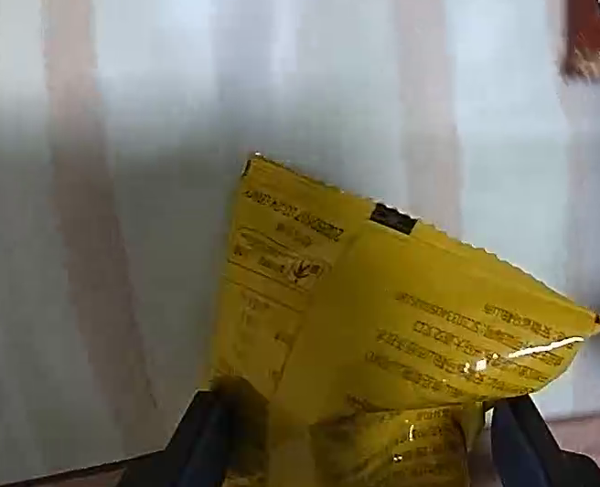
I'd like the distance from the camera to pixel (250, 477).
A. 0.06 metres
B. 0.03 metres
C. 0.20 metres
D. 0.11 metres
D. 0.11 metres
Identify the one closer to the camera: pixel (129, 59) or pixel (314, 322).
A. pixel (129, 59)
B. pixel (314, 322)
B. pixel (314, 322)
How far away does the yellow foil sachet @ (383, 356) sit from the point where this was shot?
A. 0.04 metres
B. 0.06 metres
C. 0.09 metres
C. 0.09 metres
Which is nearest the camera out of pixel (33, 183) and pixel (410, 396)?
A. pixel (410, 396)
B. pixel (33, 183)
A. pixel (410, 396)
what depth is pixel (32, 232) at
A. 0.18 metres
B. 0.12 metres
B. 0.12 metres
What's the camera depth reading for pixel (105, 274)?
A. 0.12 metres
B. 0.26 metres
A. 0.12 metres
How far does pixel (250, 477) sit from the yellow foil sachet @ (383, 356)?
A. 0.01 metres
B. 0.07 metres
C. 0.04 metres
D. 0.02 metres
C. 0.04 metres
